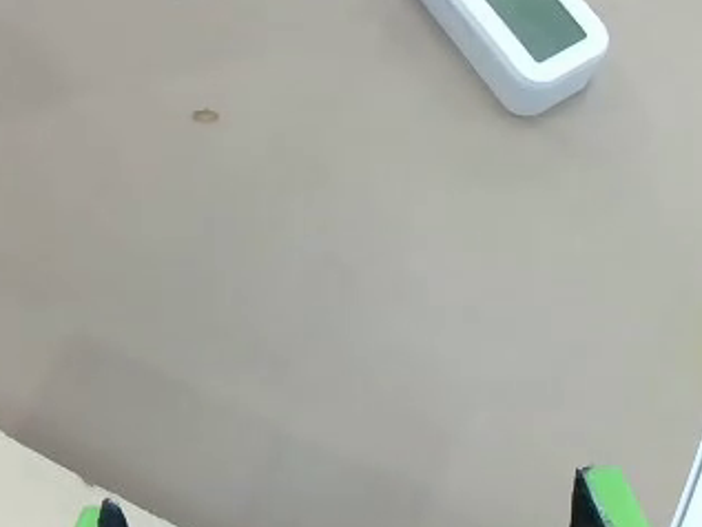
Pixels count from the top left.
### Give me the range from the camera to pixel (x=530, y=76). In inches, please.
17.9 inches.

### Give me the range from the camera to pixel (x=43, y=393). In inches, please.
17.5 inches.

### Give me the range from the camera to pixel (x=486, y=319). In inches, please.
18.1 inches.

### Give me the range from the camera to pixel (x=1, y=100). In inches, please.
19.8 inches.

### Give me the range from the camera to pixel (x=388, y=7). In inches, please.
20.5 inches.

